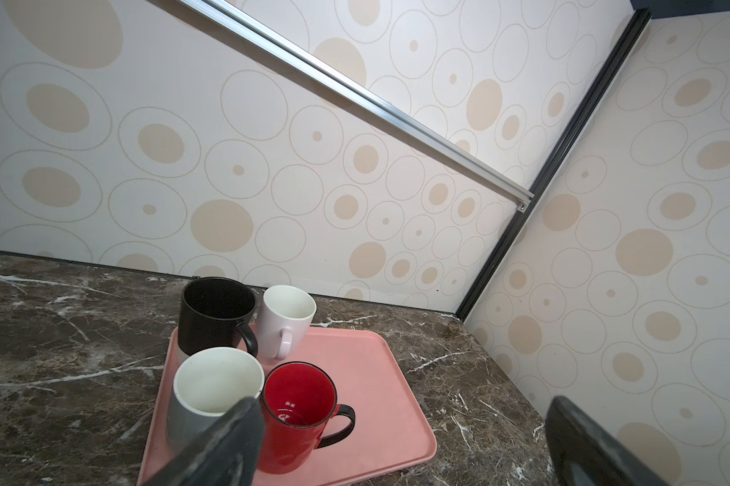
tool tip to the pink tray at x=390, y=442	414 millimeters
the red mug at x=300, y=395 along-axis offset from the jaw tips	199 millimeters
tool tip to the white mug at x=288, y=305 along axis	323 millimeters
L/R of the red mug at x=300, y=395 w.r.t. gripper	left
